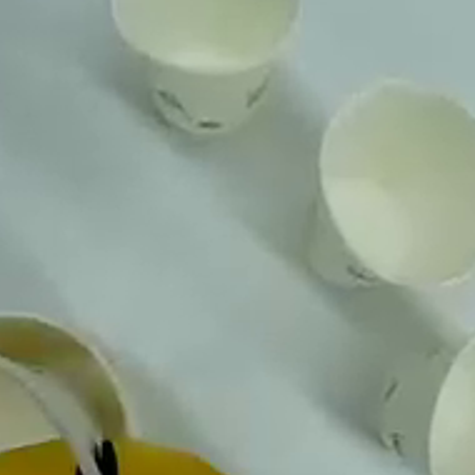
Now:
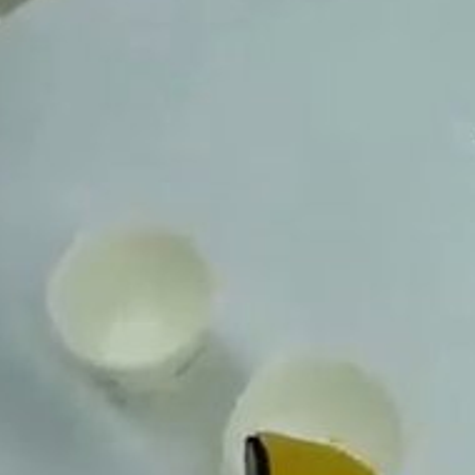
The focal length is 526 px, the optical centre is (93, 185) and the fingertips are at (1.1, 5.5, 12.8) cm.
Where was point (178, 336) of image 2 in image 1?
[257, 52]
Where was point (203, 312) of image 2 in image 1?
[283, 35]
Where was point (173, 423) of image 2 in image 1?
[240, 163]
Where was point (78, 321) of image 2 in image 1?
[145, 24]
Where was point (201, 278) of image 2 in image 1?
out of view
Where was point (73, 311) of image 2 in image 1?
[139, 13]
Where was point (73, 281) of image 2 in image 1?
out of view
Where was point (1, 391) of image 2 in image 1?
[41, 124]
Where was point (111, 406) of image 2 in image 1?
[167, 142]
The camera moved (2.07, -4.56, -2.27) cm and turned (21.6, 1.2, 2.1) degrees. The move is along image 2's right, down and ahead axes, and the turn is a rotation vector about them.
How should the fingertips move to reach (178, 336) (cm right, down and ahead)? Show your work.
Same point in image 1: (257, 52)
Lens distortion: too large to triangulate
Depth ≈ 20.8 cm
Right of the camera ≈ 3.5 cm
Down from the camera ≈ 6.2 cm
From the fingertips = (right, down, depth) - fingertips = (3.5, 6.2, 20.8) - (1.1, 5.5, 12.8) = (2.4, 0.7, 8.0) cm
Between the fingers? no
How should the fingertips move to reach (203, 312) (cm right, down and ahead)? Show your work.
Same point in image 1: (283, 35)
Lens distortion: too large to triangulate
Depth ≈ 20.9 cm
Right of the camera ≈ 4.5 cm
Down from the camera ≈ 5.2 cm
From the fingertips = (right, down, depth) - fingertips = (4.5, 5.2, 20.9) - (1.1, 5.5, 12.8) = (3.4, -0.3, 8.1) cm
Between the fingers? no
